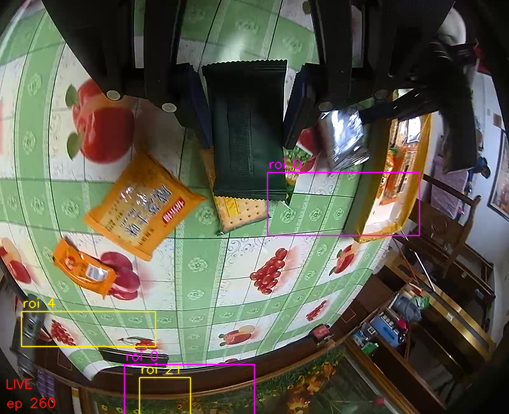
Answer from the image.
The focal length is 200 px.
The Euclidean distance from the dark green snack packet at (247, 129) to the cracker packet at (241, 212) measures 96 millimeters.
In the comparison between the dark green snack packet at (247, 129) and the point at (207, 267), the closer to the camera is the dark green snack packet at (247, 129).
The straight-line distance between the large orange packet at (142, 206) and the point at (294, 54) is 208 millimeters.
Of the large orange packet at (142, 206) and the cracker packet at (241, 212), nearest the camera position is the large orange packet.
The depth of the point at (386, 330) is 990 millimeters.
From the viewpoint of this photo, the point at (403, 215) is 336 millimeters away.
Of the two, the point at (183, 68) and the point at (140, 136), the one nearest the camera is the point at (183, 68).
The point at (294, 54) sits 162 millimeters from the camera.
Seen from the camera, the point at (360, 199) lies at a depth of 270 millimeters.
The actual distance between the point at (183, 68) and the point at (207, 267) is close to 217 millimeters.
